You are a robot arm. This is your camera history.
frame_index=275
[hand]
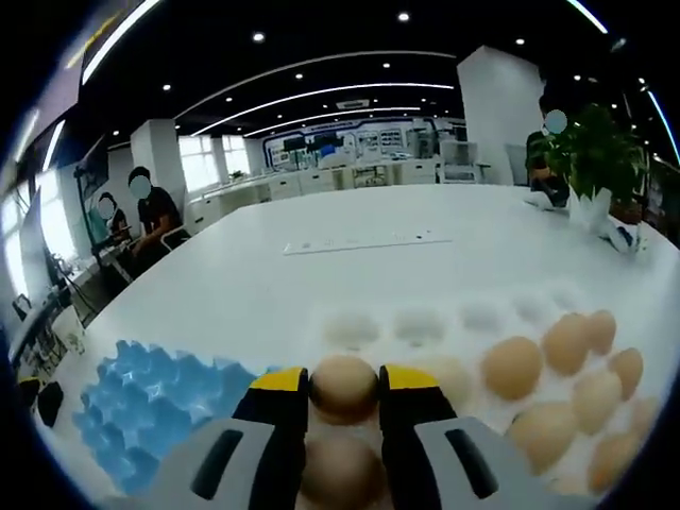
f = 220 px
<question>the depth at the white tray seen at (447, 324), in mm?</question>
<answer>Looks like 155 mm.</answer>
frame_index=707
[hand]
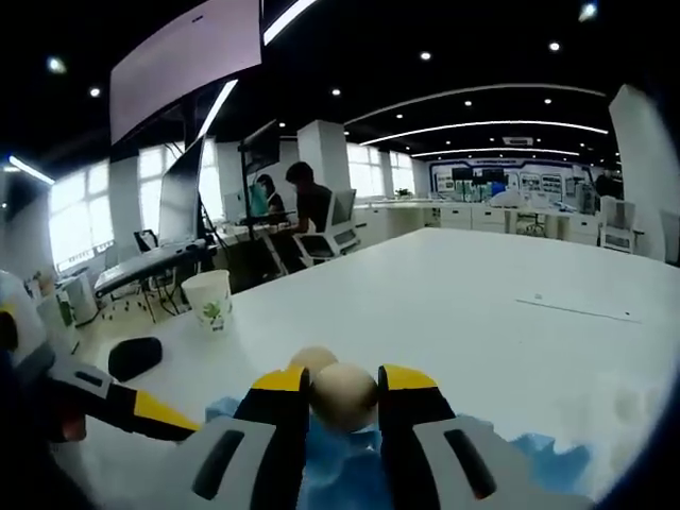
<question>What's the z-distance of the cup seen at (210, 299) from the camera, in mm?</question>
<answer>I'd say 249 mm.</answer>
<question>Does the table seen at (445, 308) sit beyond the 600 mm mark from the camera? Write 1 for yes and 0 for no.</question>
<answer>0</answer>
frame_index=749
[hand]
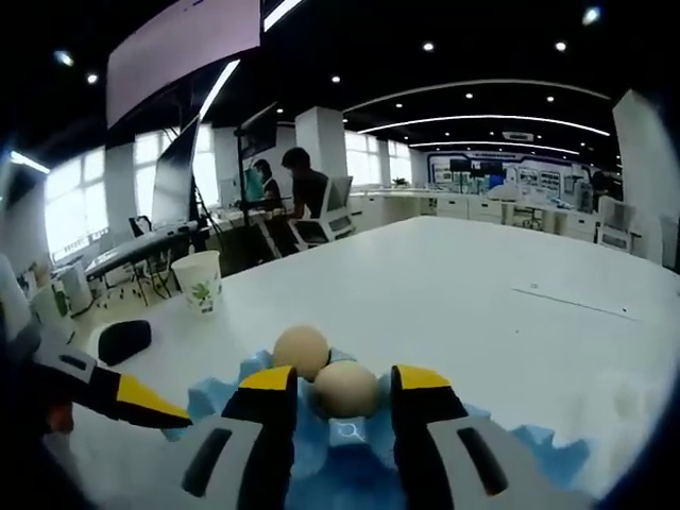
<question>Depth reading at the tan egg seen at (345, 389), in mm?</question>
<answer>That's 103 mm.</answer>
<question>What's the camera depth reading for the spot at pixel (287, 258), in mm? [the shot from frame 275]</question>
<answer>Around 375 mm.</answer>
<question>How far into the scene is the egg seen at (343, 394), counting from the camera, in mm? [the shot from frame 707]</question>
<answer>It's about 88 mm away.</answer>
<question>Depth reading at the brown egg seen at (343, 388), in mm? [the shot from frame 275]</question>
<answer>I'd estimate 95 mm.</answer>
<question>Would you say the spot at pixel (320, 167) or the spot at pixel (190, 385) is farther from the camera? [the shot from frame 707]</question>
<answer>Farther: the spot at pixel (320, 167)</answer>
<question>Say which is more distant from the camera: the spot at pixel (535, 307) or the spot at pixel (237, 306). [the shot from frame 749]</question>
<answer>The spot at pixel (237, 306), by depth.</answer>
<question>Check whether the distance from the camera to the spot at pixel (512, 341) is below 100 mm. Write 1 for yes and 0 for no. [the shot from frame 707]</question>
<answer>0</answer>
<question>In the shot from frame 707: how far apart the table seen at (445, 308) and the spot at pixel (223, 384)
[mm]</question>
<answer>Best guess: 295 mm.</answer>
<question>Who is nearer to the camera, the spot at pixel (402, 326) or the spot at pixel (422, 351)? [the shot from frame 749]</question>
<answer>the spot at pixel (422, 351)</answer>
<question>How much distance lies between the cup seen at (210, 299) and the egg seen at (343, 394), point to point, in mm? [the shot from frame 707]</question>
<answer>They're about 235 mm apart.</answer>
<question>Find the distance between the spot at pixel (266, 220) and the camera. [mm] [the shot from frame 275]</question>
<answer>The camera is 641 mm from the spot at pixel (266, 220).</answer>
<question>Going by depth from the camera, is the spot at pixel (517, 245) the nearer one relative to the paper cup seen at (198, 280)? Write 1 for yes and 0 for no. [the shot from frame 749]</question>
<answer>0</answer>
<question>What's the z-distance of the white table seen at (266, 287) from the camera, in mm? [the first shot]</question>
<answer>300 mm from the camera.</answer>
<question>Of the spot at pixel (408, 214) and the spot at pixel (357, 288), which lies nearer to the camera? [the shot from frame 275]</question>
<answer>The spot at pixel (357, 288), by the look of it.</answer>
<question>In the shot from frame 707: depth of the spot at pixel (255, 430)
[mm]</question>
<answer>That's 50 mm.</answer>
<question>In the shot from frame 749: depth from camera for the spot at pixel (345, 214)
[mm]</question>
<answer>Its depth is about 2077 mm.</answer>
